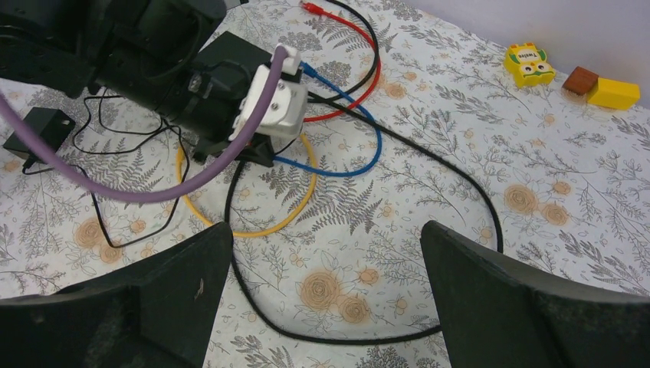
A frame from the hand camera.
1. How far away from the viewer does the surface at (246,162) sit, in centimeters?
From the viewpoint of this photo, the surface at (246,162) is 43.9 centimeters away.
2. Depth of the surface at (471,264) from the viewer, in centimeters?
The z-distance from the camera to the surface at (471,264) is 9.7 centimeters.
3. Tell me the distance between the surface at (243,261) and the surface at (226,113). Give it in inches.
The surface at (243,261) and the surface at (226,113) sit about 6.7 inches from each other.
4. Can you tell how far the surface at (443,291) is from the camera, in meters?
The surface at (443,291) is at a depth of 0.121 meters.
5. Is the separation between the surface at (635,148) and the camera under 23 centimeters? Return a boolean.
False
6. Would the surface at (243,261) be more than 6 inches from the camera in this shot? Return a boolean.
True
